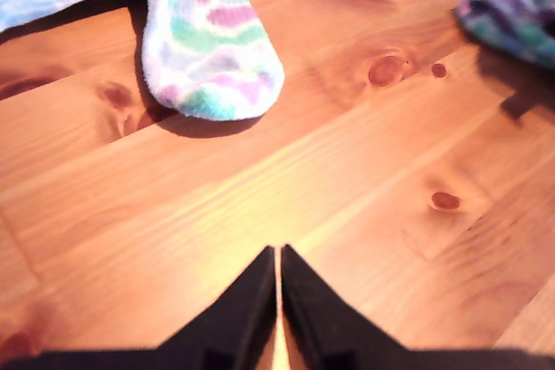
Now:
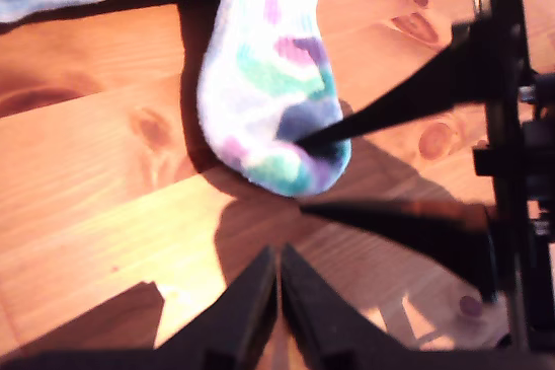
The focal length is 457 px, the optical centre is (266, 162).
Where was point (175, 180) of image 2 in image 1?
[138, 128]
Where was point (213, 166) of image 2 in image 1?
[169, 115]
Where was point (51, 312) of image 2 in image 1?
[45, 228]
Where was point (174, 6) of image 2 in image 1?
[125, 8]
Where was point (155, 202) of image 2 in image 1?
[123, 145]
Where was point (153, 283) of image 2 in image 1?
[127, 202]
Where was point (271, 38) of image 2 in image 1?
[203, 11]
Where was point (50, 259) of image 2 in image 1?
[41, 191]
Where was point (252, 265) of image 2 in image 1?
on the gripper
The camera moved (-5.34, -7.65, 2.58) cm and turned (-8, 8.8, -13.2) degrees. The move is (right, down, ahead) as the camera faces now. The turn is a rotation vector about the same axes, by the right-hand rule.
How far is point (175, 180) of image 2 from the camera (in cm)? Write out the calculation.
In image 1: (138, 128)
Lens distortion: small
With the camera's turn undone = (138, 128) rotated by (8, -8.8, 13.2) degrees = (74, 20)
Parallax in y = 20 - 180 = -160 px
Pixels from centre = 20 - 162 = -142 px
Depth = (focal length × move down - pixels from centre × move ahead) / parallax = (457 × (-7.65) - (-142) × 2.58) / (-160) = (-3496.05 - (-366.36)) / (-160) = -3129.69 / (-160) = 19.6 cm
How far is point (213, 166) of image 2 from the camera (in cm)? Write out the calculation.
In image 1: (169, 115)
Lens distortion: small
With the camera's turn undone = (169, 115) rotated by (8, -8.8, 13.2) degrees = (111, 15)
Parallax in y = 15 - 166 = -151 px
Pixels from centre = 15 - 162 = -147 px
Depth = (focal length × move down - pixels from centre × move ahead) / parallax = (457 × (-7.65) - (-147) × 2.58) / (-151) = (-3496.05 - (-379.26)) / (-151) = -3116.79 / (-151) = 20.6 cm
